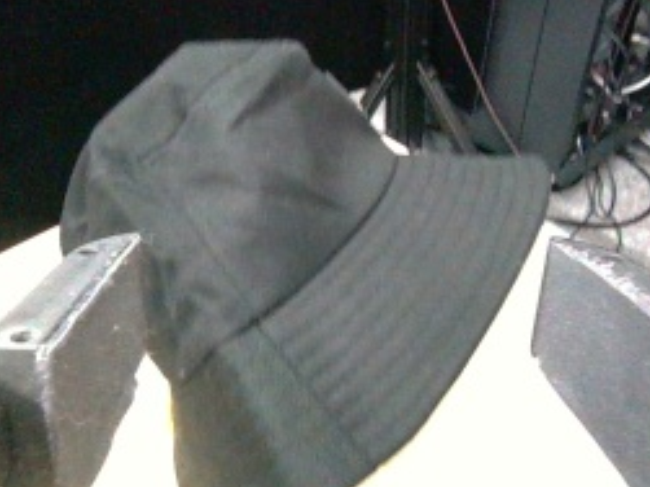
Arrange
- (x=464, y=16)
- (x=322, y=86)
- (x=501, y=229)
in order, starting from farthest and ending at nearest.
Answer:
(x=464, y=16) → (x=322, y=86) → (x=501, y=229)

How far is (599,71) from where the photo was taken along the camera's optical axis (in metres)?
1.43

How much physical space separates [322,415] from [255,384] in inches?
1.05

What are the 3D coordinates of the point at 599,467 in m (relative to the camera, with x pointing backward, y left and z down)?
(-0.355, -0.165, 0.135)

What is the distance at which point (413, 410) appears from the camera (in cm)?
19.0

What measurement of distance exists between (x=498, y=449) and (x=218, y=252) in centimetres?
25.0

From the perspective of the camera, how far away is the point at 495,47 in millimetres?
1390

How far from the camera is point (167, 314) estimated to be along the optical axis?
218 millimetres

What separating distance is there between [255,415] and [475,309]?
0.09 metres

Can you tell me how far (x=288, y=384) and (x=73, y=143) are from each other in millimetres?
1129

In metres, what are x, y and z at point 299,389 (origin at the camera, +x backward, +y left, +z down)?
(-0.197, 0.009, 0.051)

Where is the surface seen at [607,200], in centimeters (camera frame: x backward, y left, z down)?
(-151.6, -73.2, -11.3)

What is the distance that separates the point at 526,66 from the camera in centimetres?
135.9

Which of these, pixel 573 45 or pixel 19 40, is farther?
pixel 573 45

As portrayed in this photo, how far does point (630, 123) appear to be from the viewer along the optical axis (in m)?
1.57

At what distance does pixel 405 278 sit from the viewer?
0.718ft

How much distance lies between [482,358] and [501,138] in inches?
47.95

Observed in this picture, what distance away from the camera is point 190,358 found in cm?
21.6

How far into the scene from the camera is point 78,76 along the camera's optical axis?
43.00 inches

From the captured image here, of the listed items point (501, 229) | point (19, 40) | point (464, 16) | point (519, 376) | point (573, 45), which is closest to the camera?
point (501, 229)

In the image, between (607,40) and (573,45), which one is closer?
(573,45)

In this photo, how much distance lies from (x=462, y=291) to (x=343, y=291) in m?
0.04

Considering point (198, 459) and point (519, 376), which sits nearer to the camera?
point (198, 459)
